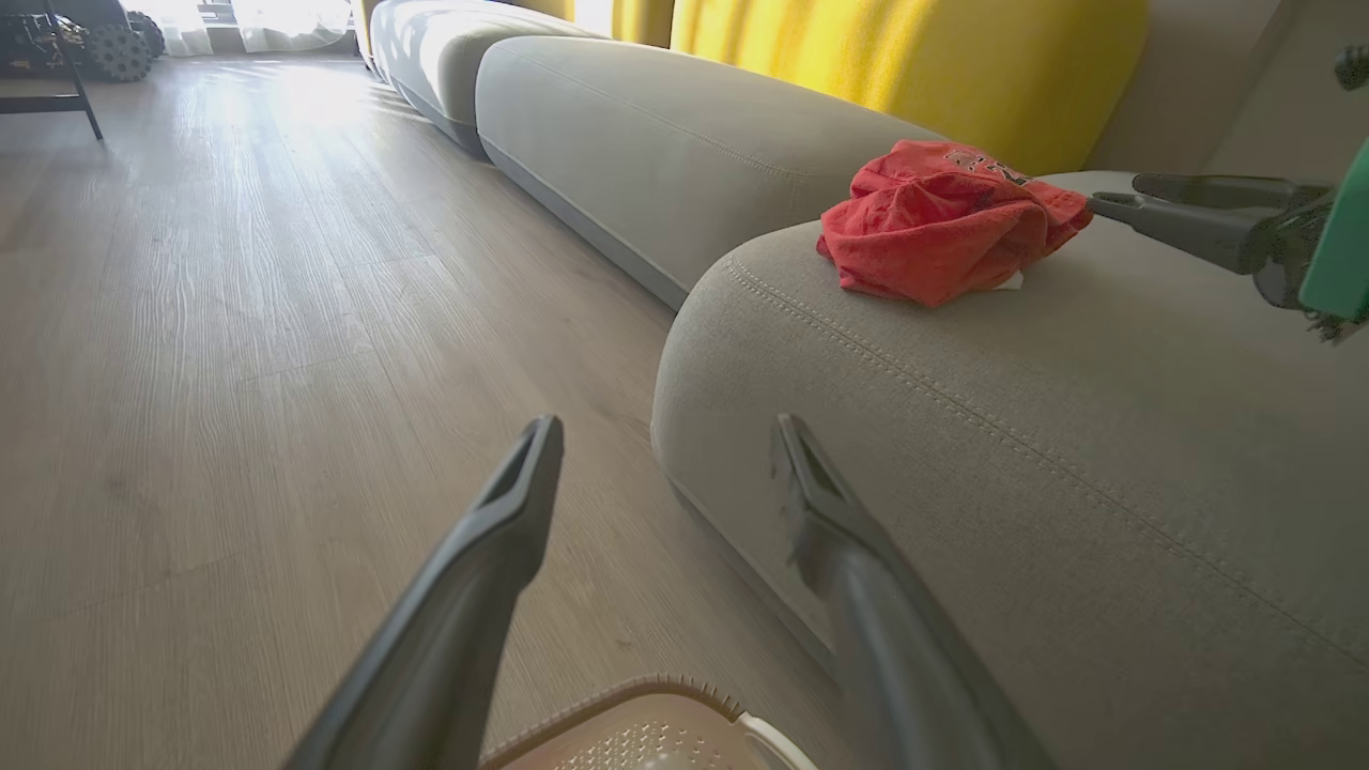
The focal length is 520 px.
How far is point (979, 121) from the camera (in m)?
0.96
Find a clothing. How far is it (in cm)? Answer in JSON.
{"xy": [948, 220], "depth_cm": 33.3}
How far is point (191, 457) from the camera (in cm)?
60.5
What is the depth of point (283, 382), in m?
0.73
